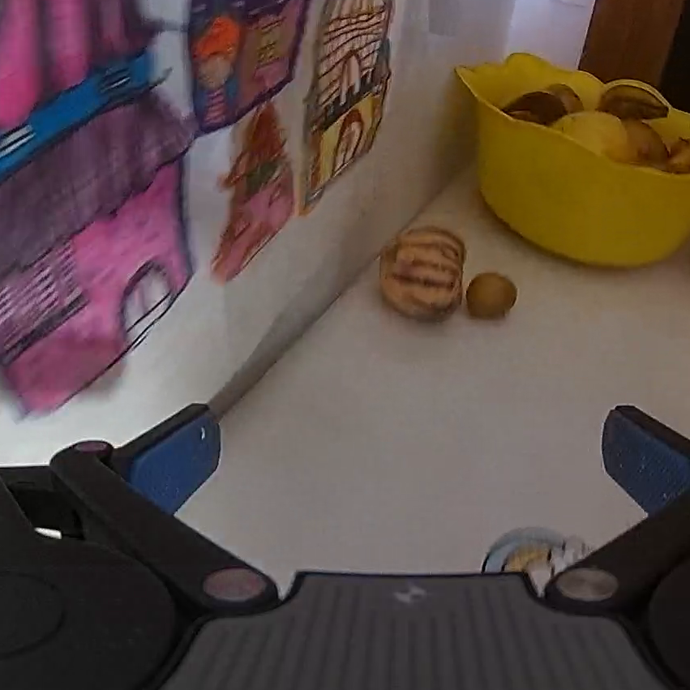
Input: Is there more horizontal room between the small brown fruit near [489, 297] and the right edge of the photo than between it and the left edge?
1) no
2) yes
Output: 1
Input: If the hand sits mid-frame, which side of it, right or left, has less room to spare because of the yellow bowl near [579, 205]?
1) right
2) left
Output: 1
